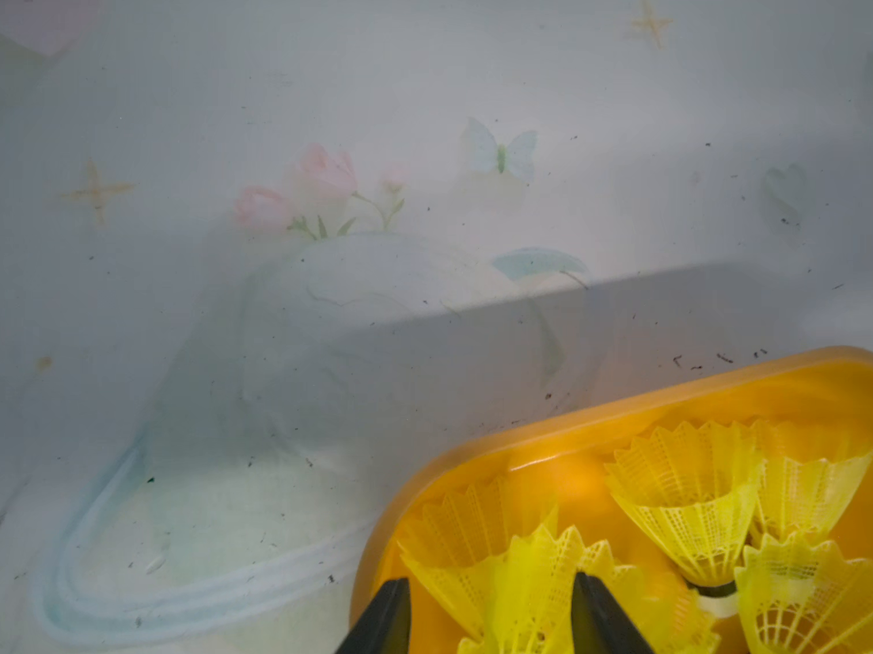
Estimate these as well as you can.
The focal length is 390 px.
**Which way must you shift to be aligned with the neon-yellow shuttlecock at column 800, row 586: left or right?**
Right

**For the tool to point directly at the neon-yellow shuttlecock at column 800, row 586, does it move up or down in the camera picture?**
Down

**Would the neon-yellow shuttlecock at column 800, row 586 remain out ahead of the end effector after it moves 100 millimeters forward? Write 1 for yes and 0 for no.**
0

